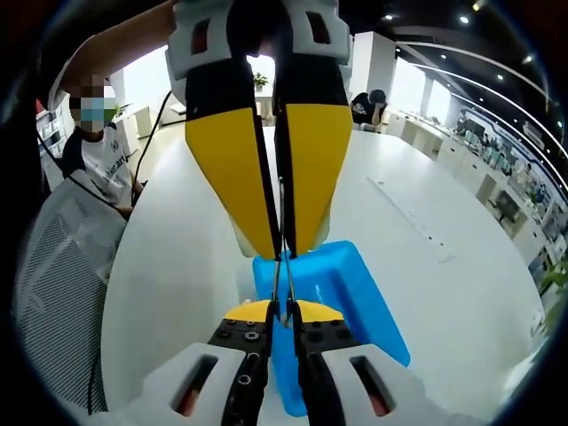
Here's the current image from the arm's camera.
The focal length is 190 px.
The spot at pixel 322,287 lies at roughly 22 cm from the camera.
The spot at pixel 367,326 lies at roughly 17 cm from the camera.
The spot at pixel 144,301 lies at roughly 18 cm from the camera.
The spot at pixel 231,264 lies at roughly 24 cm from the camera.
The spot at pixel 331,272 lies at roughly 24 cm from the camera.
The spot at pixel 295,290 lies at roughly 22 cm from the camera.
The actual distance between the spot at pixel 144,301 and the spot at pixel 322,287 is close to 24 cm.
